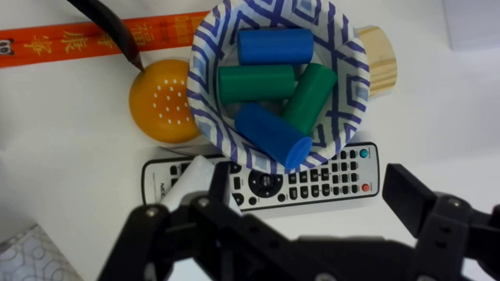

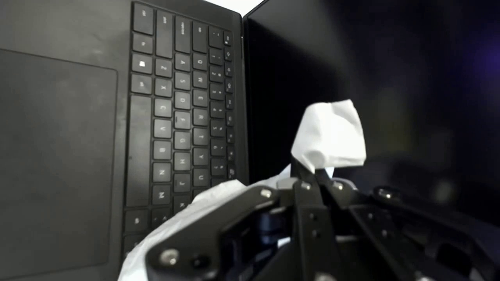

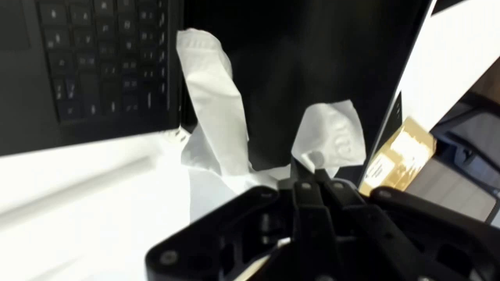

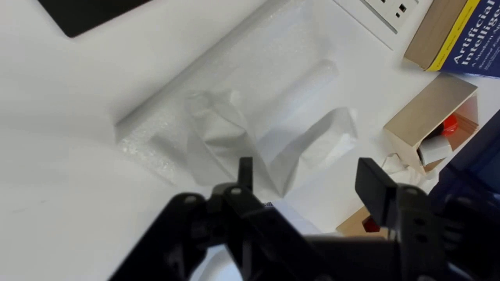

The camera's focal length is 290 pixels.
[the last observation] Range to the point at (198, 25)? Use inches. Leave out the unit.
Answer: 10.3
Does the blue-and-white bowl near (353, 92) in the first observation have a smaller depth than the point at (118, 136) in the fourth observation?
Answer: yes
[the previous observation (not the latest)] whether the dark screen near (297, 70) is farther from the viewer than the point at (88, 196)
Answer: no
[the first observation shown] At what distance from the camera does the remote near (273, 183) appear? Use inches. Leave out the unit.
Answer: 9.8
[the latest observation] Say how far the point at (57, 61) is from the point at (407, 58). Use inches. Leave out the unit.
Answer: 16.5
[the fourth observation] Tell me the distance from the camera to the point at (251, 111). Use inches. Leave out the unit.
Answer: 13.4
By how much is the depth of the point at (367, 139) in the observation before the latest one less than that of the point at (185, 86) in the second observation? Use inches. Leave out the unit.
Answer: 3.7
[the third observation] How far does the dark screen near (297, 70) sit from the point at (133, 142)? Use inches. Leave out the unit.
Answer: 8.7
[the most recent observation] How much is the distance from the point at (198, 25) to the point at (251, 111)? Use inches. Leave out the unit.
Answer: 4.6
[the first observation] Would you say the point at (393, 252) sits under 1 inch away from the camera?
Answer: no
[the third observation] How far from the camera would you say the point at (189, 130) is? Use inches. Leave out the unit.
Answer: 13.2
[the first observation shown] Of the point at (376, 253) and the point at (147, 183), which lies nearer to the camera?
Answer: point at (376, 253)
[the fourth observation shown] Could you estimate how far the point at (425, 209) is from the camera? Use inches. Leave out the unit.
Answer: 4.2
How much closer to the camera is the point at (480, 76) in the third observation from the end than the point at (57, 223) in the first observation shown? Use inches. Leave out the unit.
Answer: 3.2
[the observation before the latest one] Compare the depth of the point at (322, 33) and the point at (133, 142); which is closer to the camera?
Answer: point at (322, 33)
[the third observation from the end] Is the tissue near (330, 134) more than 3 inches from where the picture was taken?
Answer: yes
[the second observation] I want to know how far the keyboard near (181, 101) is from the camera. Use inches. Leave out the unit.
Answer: 10.6
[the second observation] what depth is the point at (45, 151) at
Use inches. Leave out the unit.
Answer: 8.1
